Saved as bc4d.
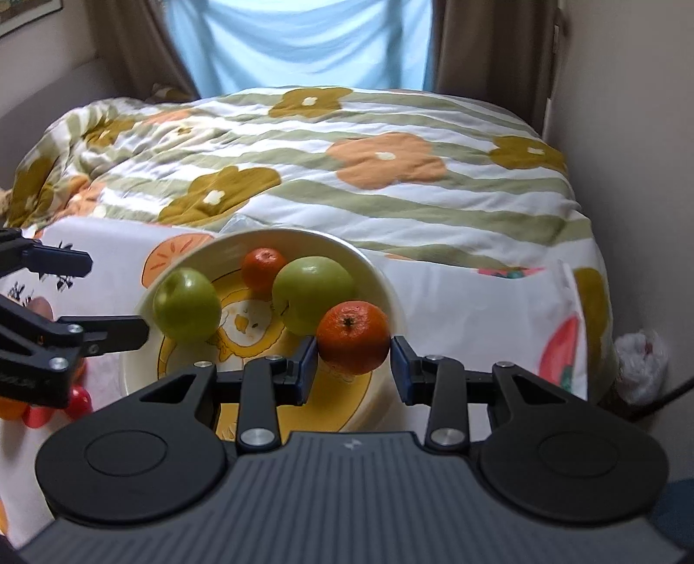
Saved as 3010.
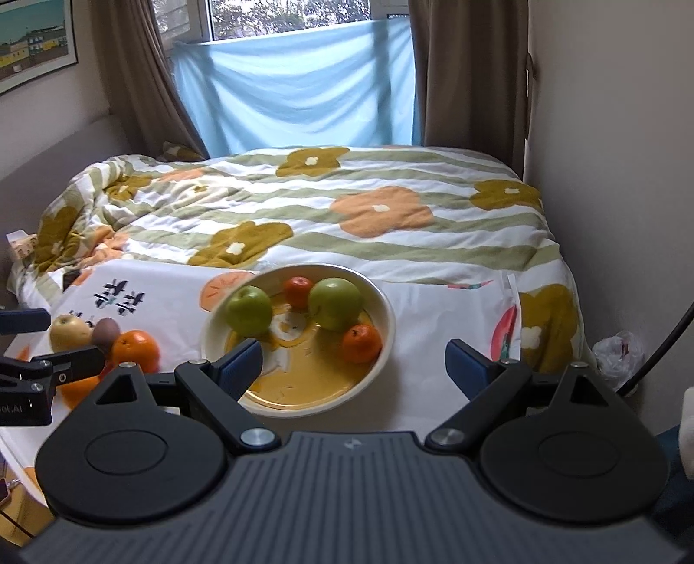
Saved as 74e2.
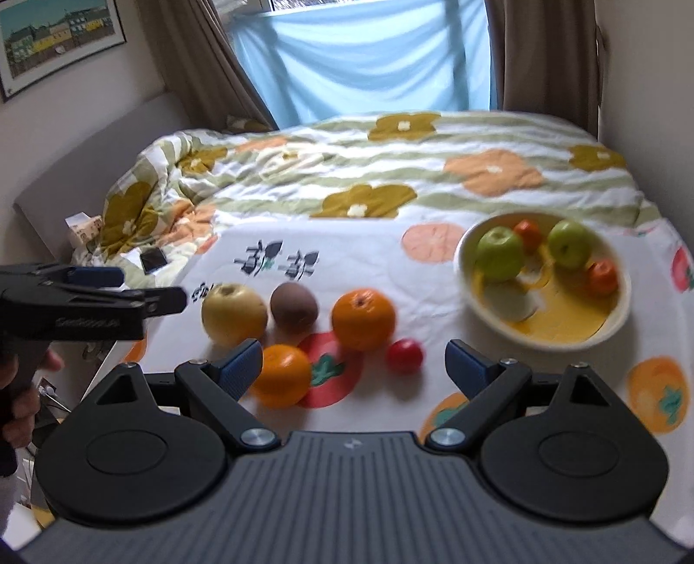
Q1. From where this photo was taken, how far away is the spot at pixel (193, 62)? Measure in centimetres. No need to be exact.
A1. That's 136 cm.

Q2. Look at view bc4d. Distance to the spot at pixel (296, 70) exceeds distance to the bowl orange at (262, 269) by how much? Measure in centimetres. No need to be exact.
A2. Roughly 107 cm.

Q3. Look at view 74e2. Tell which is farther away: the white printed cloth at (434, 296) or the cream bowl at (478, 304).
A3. Looks like the white printed cloth.

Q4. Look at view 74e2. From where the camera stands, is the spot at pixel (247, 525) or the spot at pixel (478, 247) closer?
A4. That's the spot at pixel (247, 525).

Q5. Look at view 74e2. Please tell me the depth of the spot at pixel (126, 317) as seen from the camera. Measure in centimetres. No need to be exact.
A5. I'd say 13 cm.

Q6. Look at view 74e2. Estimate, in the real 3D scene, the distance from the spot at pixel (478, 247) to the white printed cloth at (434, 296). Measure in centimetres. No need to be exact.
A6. Estimated: 7 cm.

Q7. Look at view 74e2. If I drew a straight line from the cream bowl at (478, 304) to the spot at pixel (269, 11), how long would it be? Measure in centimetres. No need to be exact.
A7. Just about 173 cm.

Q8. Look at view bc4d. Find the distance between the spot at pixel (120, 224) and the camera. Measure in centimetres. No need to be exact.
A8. 34 cm, roughly.

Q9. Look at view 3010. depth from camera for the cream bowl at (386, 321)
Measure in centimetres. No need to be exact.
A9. About 31 cm from the camera.

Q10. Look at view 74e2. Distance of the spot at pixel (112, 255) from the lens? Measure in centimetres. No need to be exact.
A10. The camera is 88 cm from the spot at pixel (112, 255).

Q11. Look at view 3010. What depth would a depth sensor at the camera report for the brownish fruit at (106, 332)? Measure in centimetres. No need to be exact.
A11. Estimated at 32 cm.

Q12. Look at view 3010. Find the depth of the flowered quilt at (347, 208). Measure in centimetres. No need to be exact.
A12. It's 91 cm away.

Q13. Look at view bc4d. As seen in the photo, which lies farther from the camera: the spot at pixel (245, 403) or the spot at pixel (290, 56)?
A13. The spot at pixel (290, 56) is more distant.

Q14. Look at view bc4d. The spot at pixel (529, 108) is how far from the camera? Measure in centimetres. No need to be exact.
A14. Approximately 106 cm.

